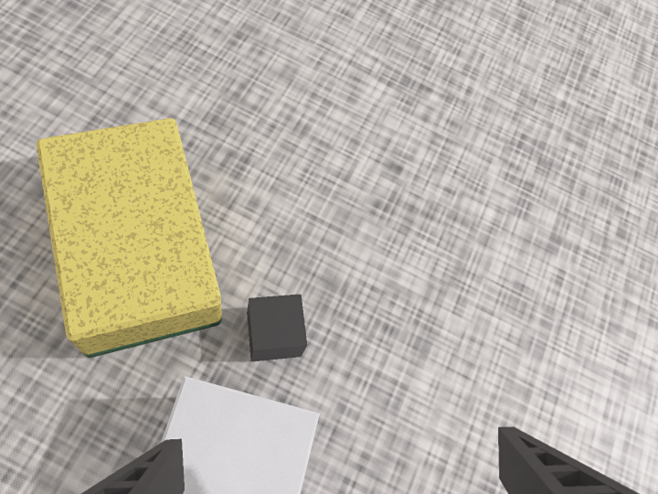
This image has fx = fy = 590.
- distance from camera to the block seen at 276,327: 11 inches
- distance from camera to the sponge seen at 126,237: 10 inches
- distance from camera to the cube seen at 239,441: 9 inches
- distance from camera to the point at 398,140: 14 inches
